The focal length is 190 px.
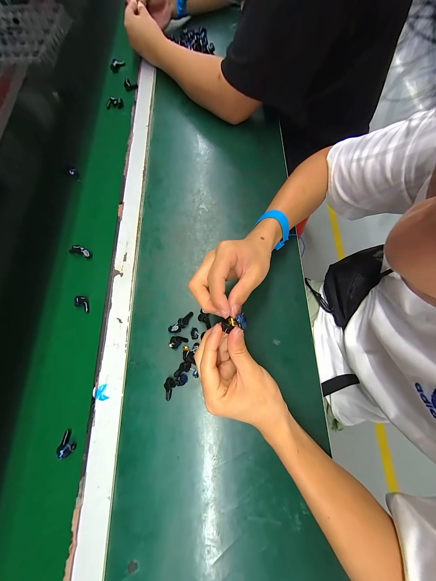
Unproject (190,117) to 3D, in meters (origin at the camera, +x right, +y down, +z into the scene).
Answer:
(-0.066, -0.409, 0.455)

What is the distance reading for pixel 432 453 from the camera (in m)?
0.207

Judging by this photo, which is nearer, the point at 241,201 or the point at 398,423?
the point at 398,423

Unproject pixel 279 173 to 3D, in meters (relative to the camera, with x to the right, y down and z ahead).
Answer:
(0.125, -0.239, 0.392)

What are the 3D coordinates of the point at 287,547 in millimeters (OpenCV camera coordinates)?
(87, 322, 241)

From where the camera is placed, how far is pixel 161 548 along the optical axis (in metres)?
0.242

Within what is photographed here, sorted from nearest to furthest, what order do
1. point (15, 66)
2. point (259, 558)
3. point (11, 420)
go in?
point (259, 558)
point (15, 66)
point (11, 420)

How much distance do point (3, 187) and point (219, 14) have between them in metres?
1.044

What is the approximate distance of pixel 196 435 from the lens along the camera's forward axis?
0.275 metres

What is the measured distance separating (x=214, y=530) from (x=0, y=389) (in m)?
1.329

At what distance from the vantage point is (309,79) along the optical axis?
1.361 feet

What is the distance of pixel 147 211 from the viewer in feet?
1.251

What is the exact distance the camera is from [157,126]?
441mm

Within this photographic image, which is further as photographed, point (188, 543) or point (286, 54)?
point (286, 54)

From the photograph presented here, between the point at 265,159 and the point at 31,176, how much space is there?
1104 millimetres

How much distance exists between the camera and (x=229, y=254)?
0.695 feet

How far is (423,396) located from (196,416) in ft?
0.909

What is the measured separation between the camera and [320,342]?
0.452m

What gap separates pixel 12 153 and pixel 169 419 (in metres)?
1.242

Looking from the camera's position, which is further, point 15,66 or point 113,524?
point 15,66

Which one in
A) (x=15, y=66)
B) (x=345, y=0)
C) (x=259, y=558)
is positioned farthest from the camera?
(x=15, y=66)

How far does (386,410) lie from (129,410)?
371 mm

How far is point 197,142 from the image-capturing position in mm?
426
